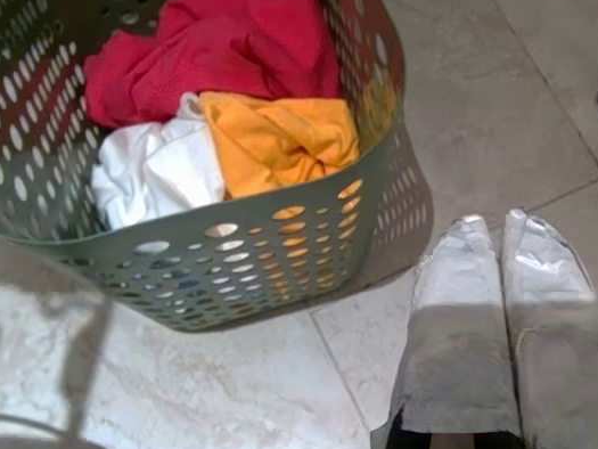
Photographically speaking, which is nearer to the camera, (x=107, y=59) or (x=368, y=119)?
(x=368, y=119)

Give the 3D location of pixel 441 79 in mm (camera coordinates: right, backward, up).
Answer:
(151, -771, 153)

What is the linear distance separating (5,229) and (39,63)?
0.222 metres

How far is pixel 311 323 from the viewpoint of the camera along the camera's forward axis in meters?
0.681

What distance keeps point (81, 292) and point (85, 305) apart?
1.4 cm

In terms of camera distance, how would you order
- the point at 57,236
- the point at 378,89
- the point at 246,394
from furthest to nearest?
the point at 246,394 → the point at 57,236 → the point at 378,89

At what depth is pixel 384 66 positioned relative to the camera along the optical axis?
1.488 ft

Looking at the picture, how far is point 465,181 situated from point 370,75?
0.254 m

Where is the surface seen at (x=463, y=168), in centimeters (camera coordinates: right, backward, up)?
(16.6, -72.9, 5.7)

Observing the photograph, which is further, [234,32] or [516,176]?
[516,176]

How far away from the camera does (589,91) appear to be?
749 millimetres

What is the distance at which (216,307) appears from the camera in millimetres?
606

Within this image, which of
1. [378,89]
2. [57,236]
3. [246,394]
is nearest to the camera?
[378,89]

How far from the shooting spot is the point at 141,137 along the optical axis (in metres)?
0.647

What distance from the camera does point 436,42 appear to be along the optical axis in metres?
0.789

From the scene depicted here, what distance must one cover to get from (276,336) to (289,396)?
56mm

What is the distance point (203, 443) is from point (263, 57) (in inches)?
13.00

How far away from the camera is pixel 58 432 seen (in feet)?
2.176

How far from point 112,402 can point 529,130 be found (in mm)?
475

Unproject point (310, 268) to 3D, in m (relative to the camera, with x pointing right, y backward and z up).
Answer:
(0.011, -0.566, -0.034)

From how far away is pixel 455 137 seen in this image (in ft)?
2.437

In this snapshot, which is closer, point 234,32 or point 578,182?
point 234,32

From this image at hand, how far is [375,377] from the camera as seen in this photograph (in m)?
0.658
